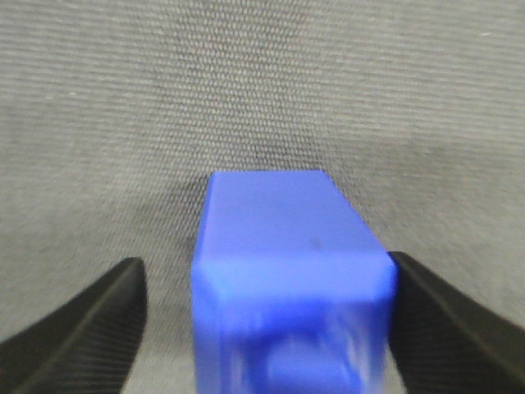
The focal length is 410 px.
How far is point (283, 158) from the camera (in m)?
0.15
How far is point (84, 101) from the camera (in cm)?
14.3
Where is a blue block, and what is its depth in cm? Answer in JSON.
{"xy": [294, 278], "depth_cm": 9.0}
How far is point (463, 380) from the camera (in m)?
0.08
